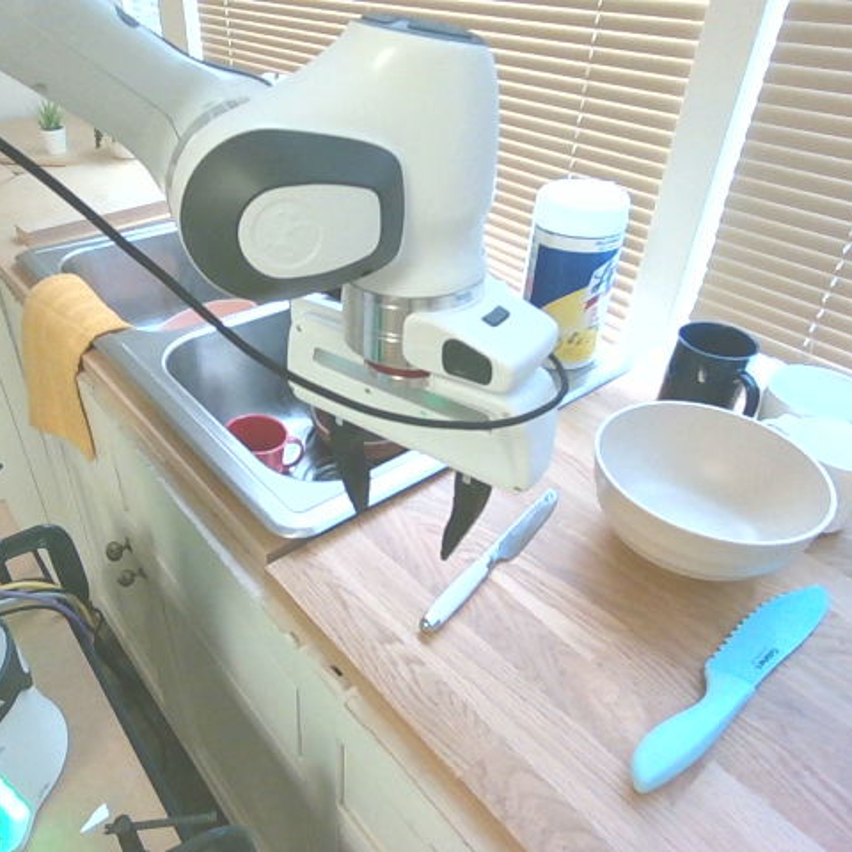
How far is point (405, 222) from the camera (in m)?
0.355
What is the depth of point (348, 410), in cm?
50.2
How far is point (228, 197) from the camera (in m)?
0.320
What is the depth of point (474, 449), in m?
0.440
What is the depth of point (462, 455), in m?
0.449
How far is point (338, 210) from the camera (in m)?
0.331
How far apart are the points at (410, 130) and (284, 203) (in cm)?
7.3
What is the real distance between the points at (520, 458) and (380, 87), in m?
0.216
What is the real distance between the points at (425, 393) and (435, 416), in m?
0.016
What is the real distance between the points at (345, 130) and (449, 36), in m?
0.064
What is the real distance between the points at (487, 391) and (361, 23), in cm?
19.9
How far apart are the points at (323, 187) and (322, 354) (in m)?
0.183
